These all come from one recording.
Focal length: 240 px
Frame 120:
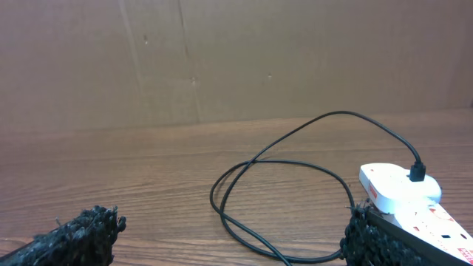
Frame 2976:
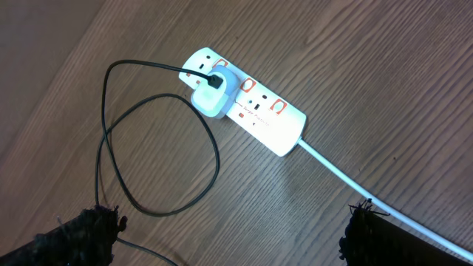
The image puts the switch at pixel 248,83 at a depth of 13 in.
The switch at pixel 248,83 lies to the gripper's right.
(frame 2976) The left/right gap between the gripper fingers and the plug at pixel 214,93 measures 1 in to the left.
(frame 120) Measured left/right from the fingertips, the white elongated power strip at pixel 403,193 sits 8 in to the right.
